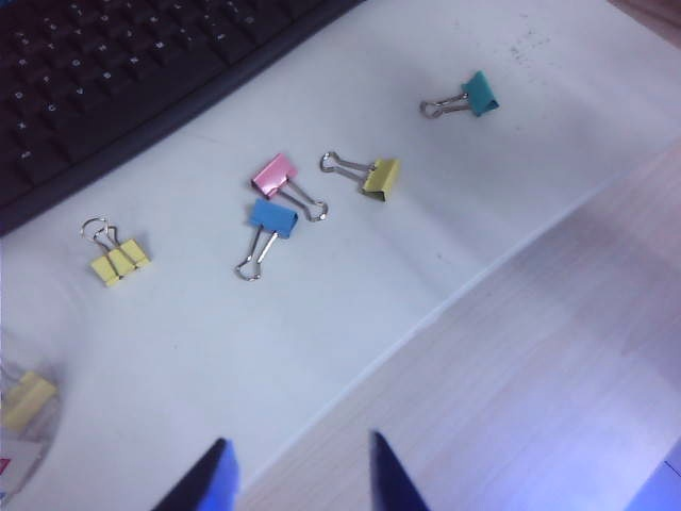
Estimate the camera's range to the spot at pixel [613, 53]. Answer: 357 millimeters
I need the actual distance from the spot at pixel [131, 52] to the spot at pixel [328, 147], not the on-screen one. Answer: 138 millimeters
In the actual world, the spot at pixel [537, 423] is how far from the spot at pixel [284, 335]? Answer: 172 millimeters
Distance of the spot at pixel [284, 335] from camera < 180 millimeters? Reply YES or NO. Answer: NO
